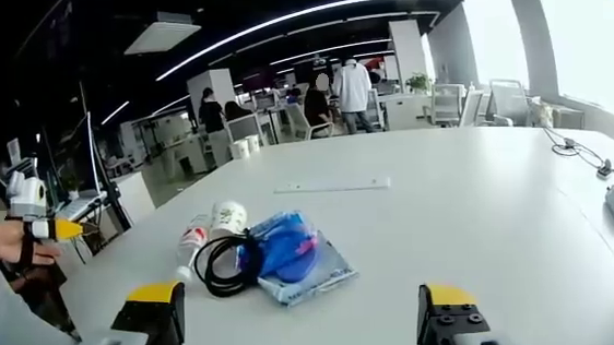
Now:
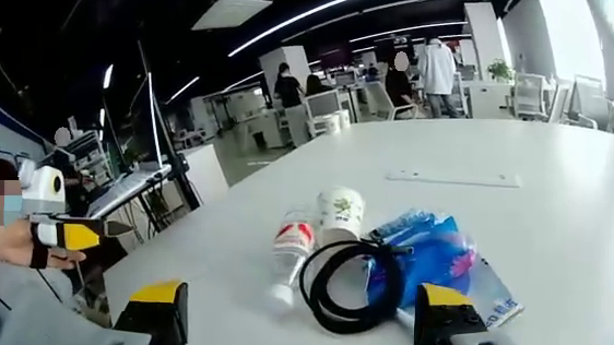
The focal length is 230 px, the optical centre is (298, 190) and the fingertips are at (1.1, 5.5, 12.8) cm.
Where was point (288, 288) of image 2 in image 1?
[188, 268]
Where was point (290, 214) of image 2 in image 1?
[192, 222]
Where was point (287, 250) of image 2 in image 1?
[187, 245]
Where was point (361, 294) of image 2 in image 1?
[235, 270]
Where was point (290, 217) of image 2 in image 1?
[191, 224]
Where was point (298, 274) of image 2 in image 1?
[194, 260]
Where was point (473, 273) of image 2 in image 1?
[319, 252]
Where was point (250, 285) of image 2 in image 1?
[161, 274]
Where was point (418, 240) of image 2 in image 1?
[276, 232]
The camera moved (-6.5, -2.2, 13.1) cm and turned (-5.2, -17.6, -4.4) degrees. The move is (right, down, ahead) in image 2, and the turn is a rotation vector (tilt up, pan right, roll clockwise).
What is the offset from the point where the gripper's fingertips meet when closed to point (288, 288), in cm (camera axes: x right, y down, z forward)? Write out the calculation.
Match in image 1: (188, 268)
Lens distortion: too large to triangulate
Estimated depth ≈ 22.6 cm
Right of the camera ≈ -1.0 cm
Down from the camera ≈ 10.3 cm
From the fingertips = (right, down, depth) − fingertips = (-1.0, 10.3, 22.6) − (1.1, 5.5, 12.8) = (-2.1, 4.8, 9.8) cm
Between the fingers? no
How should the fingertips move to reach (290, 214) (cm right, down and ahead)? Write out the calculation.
Match in image 1: (192, 222)
Lens distortion: too large to triangulate
Estimated depth ≈ 33.1 cm
Right of the camera = (x − centre x) × depth / focal length = (290 − 298) × 33.1 / 230 = -1.2 cm
Down from the camera = (y − centre y) × depth / focal length = (214 − 190) × 33.1 / 230 = 3.5 cm
From the fingertips = (right, down, depth) − fingertips = (-1.2, 3.5, 33.1) − (1.1, 5.5, 12.8) = (-2.3, -2.0, 20.3) cm
Between the fingers? no
